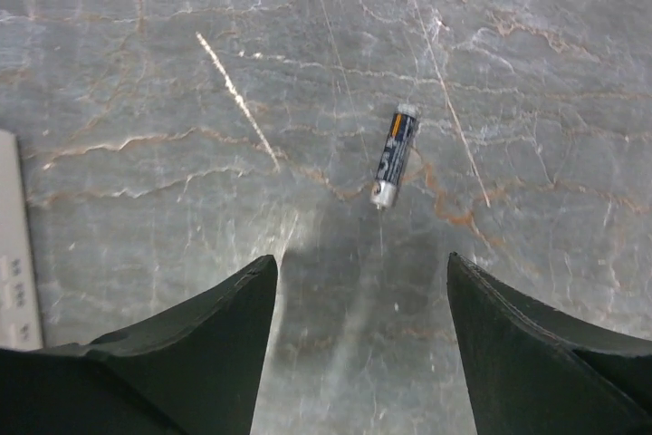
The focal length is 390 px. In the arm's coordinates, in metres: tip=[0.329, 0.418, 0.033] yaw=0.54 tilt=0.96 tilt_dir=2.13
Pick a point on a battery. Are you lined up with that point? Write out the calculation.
Battery: at (391, 165)
Where the gripper would land if lowered vertically: (362, 262)
Gap right in the image ≈ 0.012 m
Gap up in the image ≈ 0.038 m
Image right, in the arm's axes = (cos(yaw), sin(yaw)) = (cos(0.54), sin(0.54)) = (0.858, 0.514)
Image up, in the arm's axes = (-sin(yaw), cos(yaw)) = (-0.514, 0.858)
Move = gap right · image right + gap up · image up = 0.012 · (0.858, 0.514) + 0.038 · (-0.514, 0.858) = (-0.009, 0.039) m
Target = tip + move = (0.329, 0.418) + (-0.009, 0.039) = (0.320, 0.457) m
Length of the move = √((-0.009)² + 0.039²) = 0.040 m
Lined up (within 0.02 m)? 0.040 ≥ 0.02, so no
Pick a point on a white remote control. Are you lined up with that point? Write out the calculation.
White remote control: at (10, 304)
Where the gripper would land if lowered vertically: (362, 262)
Gap right in the image ≈ -0.140 m
Gap up in the image ≈ -0.015 m
Image right, in the arm's axes = (cos(yaw), sin(yaw)) = (cos(0.54), sin(0.54)) = (0.858, 0.514)
Image up, in the arm's axes = (-sin(yaw), cos(yaw)) = (-0.514, 0.858)
Move = gap right · image right + gap up · image up = -0.140 · (0.858, 0.514) + (-0.015) · (-0.514, 0.858) = (-0.112, -0.085) m
Target = tip + move = (0.329, 0.418) + (-0.112, -0.085) = (0.217, 0.333) m
Length of the move = √((-0.112)² + (-0.085)²) = 0.141 m
Lined up (within 0.02 m)? 0.141 ≥ 0.02, so no
